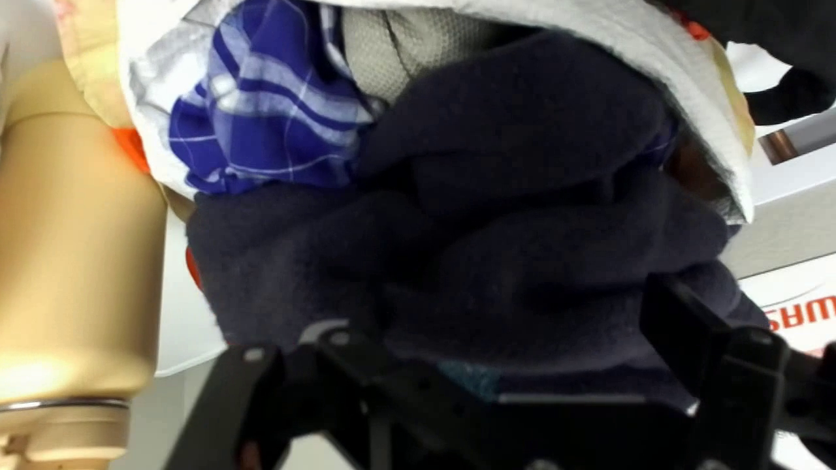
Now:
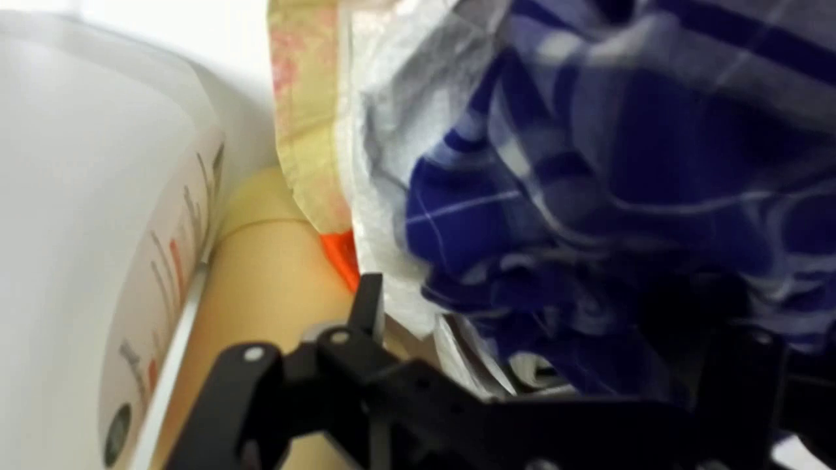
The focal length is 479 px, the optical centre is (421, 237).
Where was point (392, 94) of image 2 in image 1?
[148, 57]
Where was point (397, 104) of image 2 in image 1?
[153, 62]
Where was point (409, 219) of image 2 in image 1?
[170, 138]
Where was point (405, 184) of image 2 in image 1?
[167, 111]
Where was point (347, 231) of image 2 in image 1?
[133, 128]
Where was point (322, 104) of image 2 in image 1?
[103, 32]
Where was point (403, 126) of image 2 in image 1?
[162, 74]
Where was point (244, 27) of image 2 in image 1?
out of view
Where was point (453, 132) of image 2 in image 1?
[197, 84]
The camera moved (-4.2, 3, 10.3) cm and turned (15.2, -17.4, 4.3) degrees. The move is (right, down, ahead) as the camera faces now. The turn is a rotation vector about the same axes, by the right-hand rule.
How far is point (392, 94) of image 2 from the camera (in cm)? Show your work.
Match in image 1: (148, 57)
Lens distortion: small
Corrected for the turn = (148, 57) rotated by (-15.2, 17.4, -4.3) degrees = (320, 216)
Shift in y = 216 - 94 = 122 px
Pixels from centre = 216 - 237 = -21 px
Depth = (focal length · move down - pixels from centre · move ahead) / shift = (479 · 3 - (-21) · 10.3) / 122 = (1437 - (-216.3)) / 122 = 1653.3 / 122 = 13.6 cm
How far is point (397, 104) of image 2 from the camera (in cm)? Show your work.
Match in image 1: (153, 62)
Lens distortion: small
Corrected for the turn = (153, 62) rotated by (-15.2, 17.4, -4.3) degrees = (324, 220)
Shift in y = 220 - 104 = 116 px
Pixels from centre = 220 - 237 = -17 px
Depth = (focal length · move down - pixels from centre · move ahead) / shift = (479 · 3 - (-17) · 10.3) / 116 = (1437 - (-175.1)) / 116 = 1612.1 / 116 = 13.9 cm
